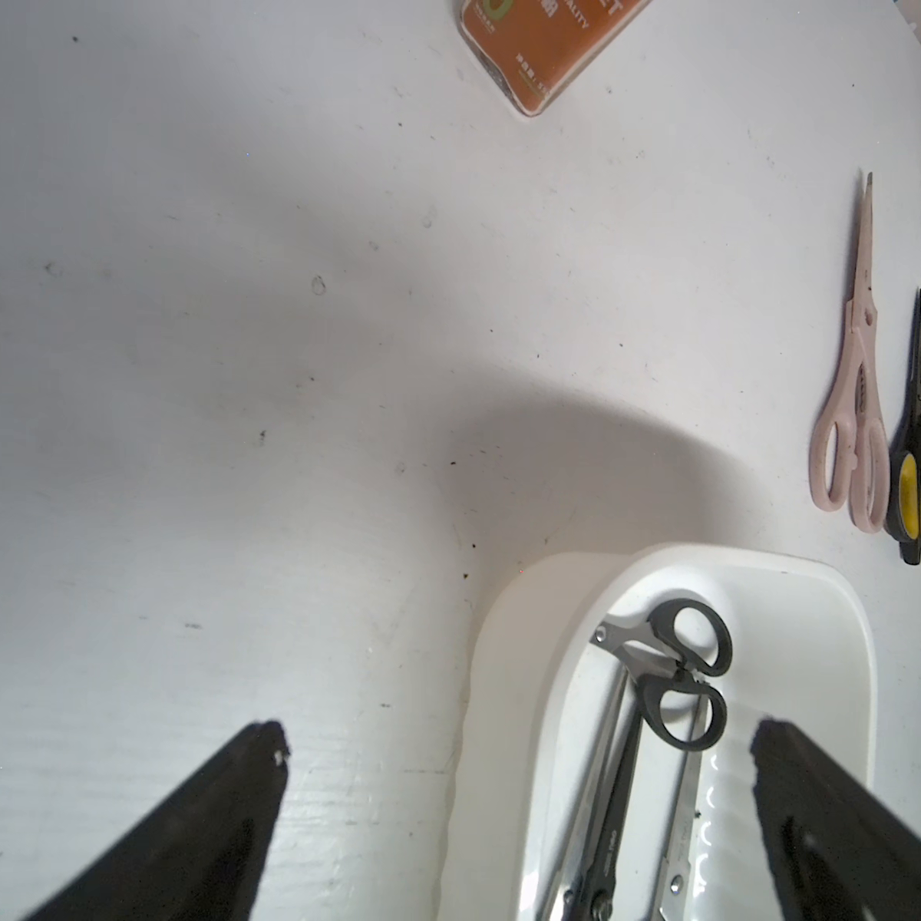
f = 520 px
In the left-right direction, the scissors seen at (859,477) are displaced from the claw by 20.6 centimetres right.
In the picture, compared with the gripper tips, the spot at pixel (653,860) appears lower.
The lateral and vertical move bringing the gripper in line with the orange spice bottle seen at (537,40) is 0.6 centimetres right and 12.5 centimetres up.
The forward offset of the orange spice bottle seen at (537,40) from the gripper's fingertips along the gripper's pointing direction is 15.1 centimetres.
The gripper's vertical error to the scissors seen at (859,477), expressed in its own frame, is 6.8 centimetres down.
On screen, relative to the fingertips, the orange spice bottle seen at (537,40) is higher.
